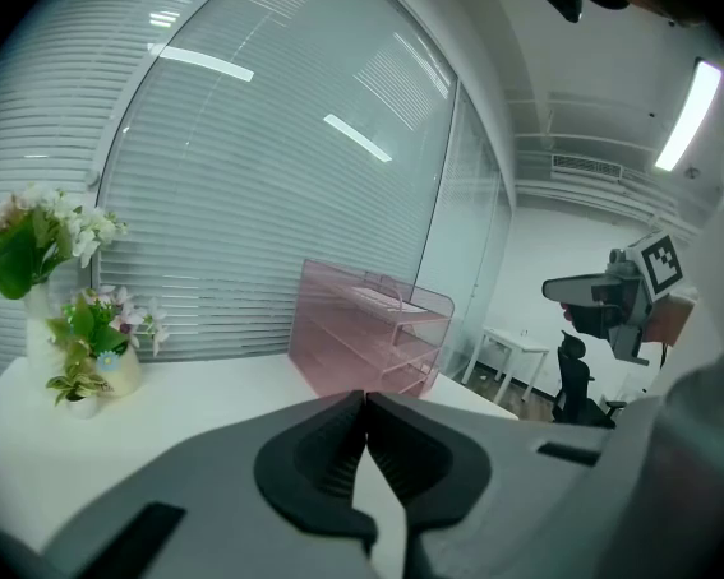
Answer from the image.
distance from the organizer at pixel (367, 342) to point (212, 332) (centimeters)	38
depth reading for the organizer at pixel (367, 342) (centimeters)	32
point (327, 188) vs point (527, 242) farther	point (527, 242)
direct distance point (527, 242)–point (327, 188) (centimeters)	339
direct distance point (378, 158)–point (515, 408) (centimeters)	286
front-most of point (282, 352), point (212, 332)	point (212, 332)
